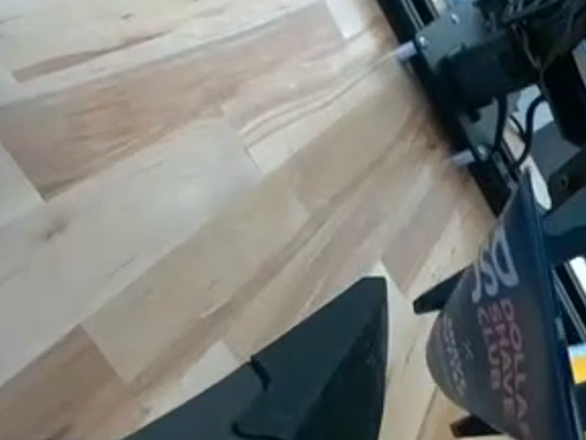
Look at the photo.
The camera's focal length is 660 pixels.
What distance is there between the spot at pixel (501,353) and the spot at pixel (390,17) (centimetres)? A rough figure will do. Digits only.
51

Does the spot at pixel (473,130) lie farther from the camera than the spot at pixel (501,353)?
Yes

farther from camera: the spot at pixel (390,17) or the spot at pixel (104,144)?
spot at pixel (390,17)

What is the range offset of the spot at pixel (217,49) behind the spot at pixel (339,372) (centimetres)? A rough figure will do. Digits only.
31

